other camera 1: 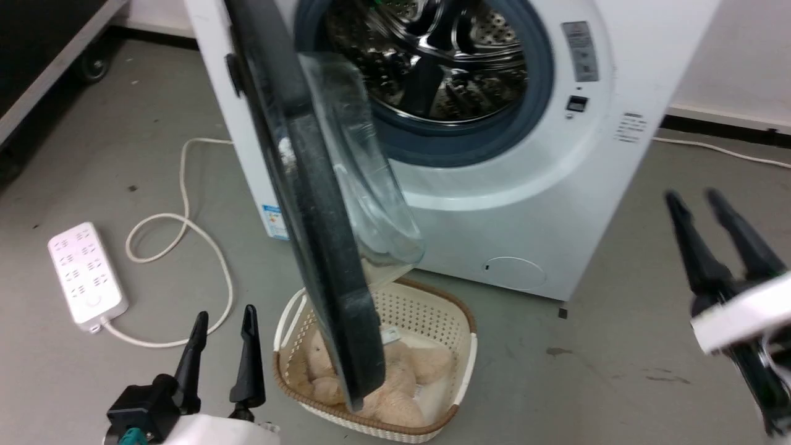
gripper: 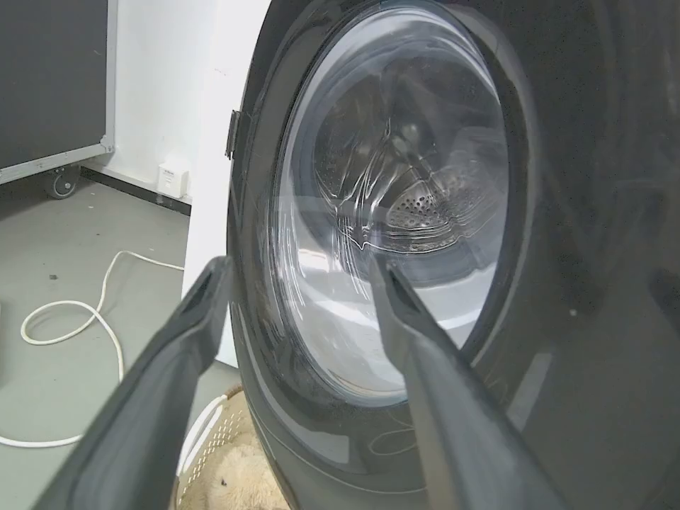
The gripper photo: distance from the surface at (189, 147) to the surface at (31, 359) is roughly 74.1 centimetres
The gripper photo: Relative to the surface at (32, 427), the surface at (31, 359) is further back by 8.8 centimetres.
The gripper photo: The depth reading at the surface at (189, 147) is 107.2 centimetres.
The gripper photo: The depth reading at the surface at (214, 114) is 45.1 centimetres.
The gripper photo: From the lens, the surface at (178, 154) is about 109.0 centimetres away.
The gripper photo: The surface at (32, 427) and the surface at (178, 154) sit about 86.0 centimetres from each other.
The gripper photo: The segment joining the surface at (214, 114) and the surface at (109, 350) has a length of 50.8 centimetres.
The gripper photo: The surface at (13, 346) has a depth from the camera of 57.5 centimetres.
